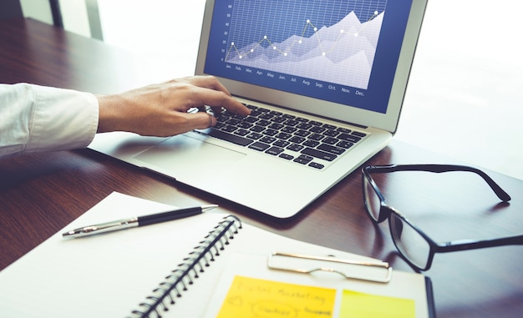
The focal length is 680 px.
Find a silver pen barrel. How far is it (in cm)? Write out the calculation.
Position in the image: (102, 228)
Opposite edges: (62, 235), (137, 221)
Size in pixels = √((137 - 62)² + (235 - 221)²) = 76 px
True size ≈ 7.6 cm
Distance = focal length × true size / size in pixels = 680 × 7.6 / 76 = 68.0 cm
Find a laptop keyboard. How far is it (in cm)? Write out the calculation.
Position in the image: (284, 135)
Opposite edges: (195, 130), (352, 145)
Size in pixels = √((352 - 195)² + (145 - 130)²) = 158 px
True size ≈ 20.4 cm
Distance = focal length × true size / size in pixels = 680 × 20.4 / 158 = 87.8 cm
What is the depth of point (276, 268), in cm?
62.2
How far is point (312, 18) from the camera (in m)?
0.93
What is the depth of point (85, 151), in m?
0.86
